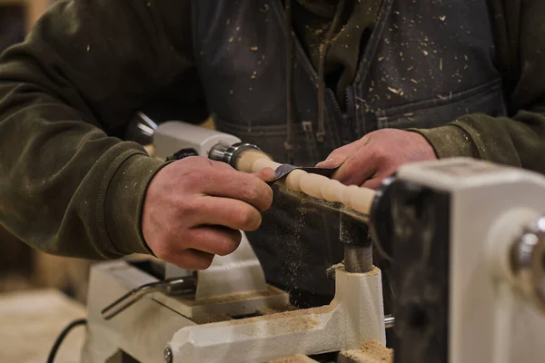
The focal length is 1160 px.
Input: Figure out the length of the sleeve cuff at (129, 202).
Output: close to 9.8 centimeters
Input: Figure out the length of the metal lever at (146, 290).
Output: close to 9.9 centimeters
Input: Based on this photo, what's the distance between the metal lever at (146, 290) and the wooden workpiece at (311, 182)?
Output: 27.8 centimeters or so.
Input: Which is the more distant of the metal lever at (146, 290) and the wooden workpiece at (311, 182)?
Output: The farther one is the metal lever.
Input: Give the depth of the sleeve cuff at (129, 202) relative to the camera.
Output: Estimated at 109.2 centimeters.
